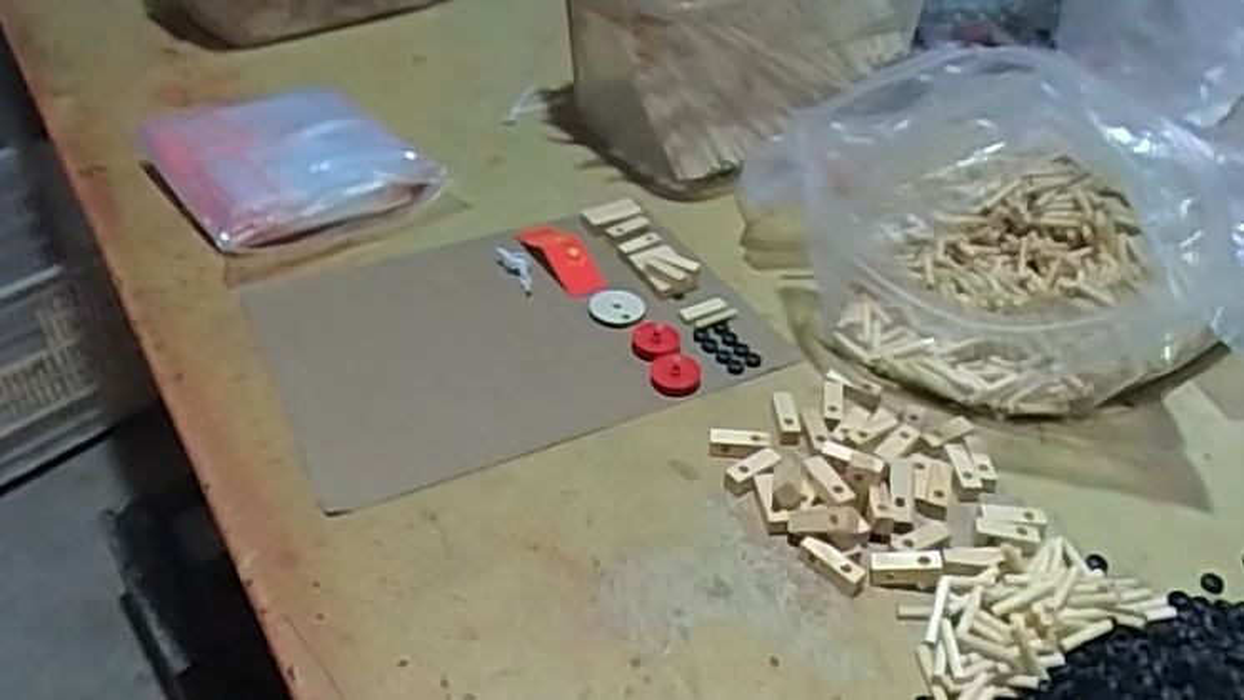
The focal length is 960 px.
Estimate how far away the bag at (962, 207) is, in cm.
56.4
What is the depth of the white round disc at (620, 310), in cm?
57.5
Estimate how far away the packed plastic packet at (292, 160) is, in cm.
67.4
